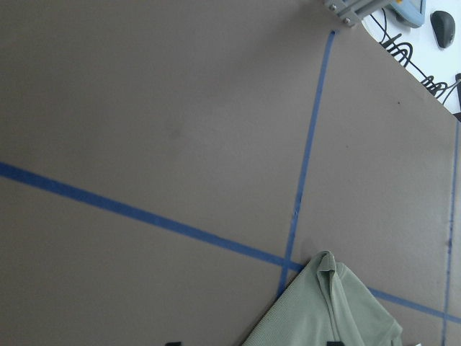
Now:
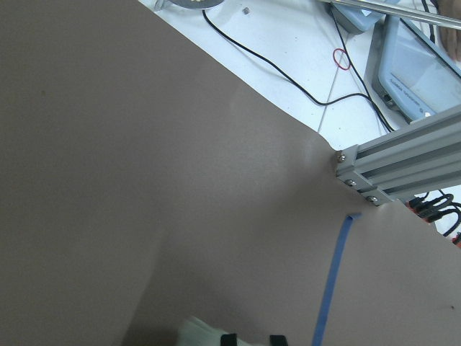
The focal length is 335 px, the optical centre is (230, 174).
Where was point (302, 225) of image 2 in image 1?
out of view
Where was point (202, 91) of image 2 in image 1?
out of view
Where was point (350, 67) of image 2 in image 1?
out of view
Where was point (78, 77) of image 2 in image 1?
out of view
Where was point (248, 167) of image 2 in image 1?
out of view
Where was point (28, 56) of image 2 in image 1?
out of view
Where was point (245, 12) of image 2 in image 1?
out of view
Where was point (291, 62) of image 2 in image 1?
out of view
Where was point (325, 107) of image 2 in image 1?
out of view
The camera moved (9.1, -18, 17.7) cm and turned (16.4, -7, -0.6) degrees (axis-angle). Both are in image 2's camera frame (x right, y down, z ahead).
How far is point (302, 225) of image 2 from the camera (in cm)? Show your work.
In image 1: out of view, so can't triangulate
Estimated depth ≈ 30.2 cm
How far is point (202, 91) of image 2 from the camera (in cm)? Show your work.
In image 1: out of view, so can't triangulate
Estimated depth ≈ 28.6 cm
